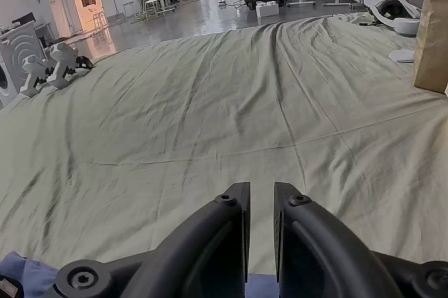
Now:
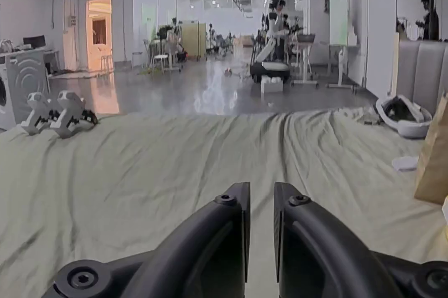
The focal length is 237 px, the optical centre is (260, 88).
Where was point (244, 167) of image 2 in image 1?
[235, 72]
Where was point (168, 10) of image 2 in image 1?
out of view
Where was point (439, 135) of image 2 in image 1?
[433, 13]
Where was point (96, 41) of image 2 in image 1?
[85, 3]
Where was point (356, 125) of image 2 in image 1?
[351, 26]
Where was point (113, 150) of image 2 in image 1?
[108, 83]
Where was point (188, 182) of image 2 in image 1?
[180, 92]
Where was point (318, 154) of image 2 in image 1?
[311, 52]
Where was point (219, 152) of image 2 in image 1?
[210, 63]
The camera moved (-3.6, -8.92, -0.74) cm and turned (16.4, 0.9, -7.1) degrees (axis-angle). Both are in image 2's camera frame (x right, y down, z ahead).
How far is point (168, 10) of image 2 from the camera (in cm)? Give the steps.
Match in image 1: out of view, so can't triangulate
Estimated depth ≈ 697.6 cm
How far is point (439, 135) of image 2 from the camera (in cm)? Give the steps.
Match in image 1: (433, 13)
Lens distortion: too large to triangulate
Estimated depth ≈ 38.1 cm
